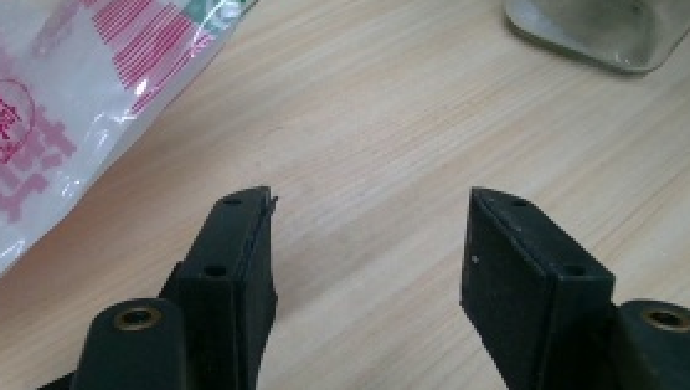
Seen from the camera, the spot at (599, 202) lies at a depth of twenty centimetres.
Seen from the camera, the spot at (281, 21) lies at a depth of twenty-three centimetres.
Comparing the spot at (644, 366) with the spot at (336, 388), the object at greater depth is the spot at (336, 388).
The straight-line distance between the spot at (440, 311) and the spot at (639, 177) is ten centimetres.
The spot at (639, 177) sits twenty-one centimetres from the camera.
The spot at (440, 311) appears at a camera distance of sixteen centimetres.
